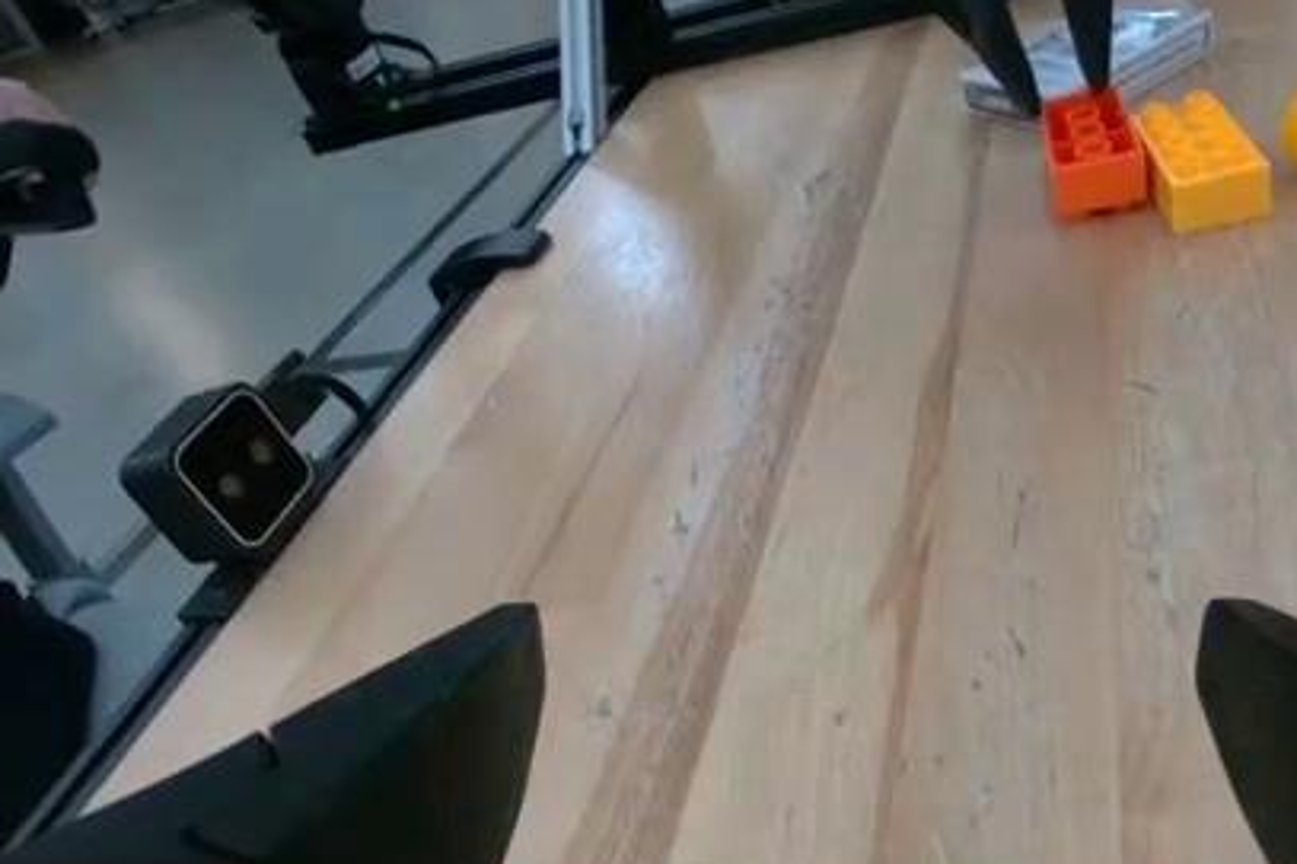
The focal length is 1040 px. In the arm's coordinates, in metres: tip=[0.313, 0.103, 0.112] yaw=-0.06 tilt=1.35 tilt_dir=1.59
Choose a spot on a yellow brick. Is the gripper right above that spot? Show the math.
Yellow brick: pixel (1215, 189)
Spot straight below the gripper: below the image
Error right in the image ≈ 0.118 m
Error up in the image ≈ 0.259 m
Image right, in the arm's axes = (cos(yaw), sin(yaw)) = (cos(-0.06), sin(-0.06)) = (0.998, -0.060)
Image up, in the arm's axes = (-sin(yaw), cos(yaw)) = (0.060, 0.998)
Move = error right × image right + error up × image up = 0.118 × (0.998, -0.060) + 0.259 × (0.060, 0.998) = (0.133, 0.251) m
Target = tip + move = (0.313, 0.103) + (0.133, 0.251) = (0.446, 0.354) m
Length of the move = √(0.133² + 0.251²) = 0.284 m
Lined up (within 0.02 m)? 0.284 ≥ 0.02, so no
